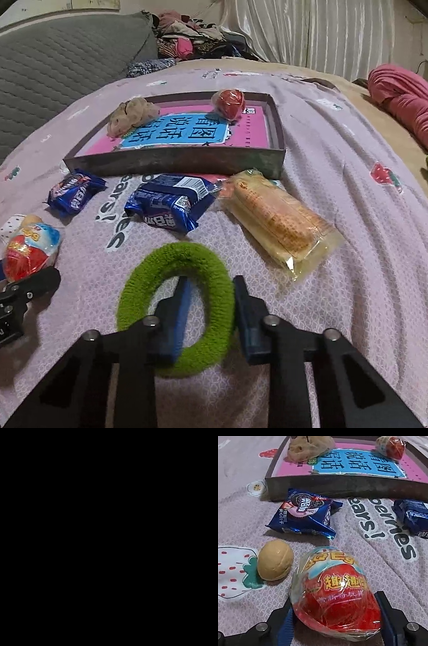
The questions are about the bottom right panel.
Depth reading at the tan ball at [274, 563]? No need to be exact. 121 mm.
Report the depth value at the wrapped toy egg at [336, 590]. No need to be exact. 85 mm.
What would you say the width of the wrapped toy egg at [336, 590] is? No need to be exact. 47 mm.
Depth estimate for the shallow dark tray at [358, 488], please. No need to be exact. 214 mm.
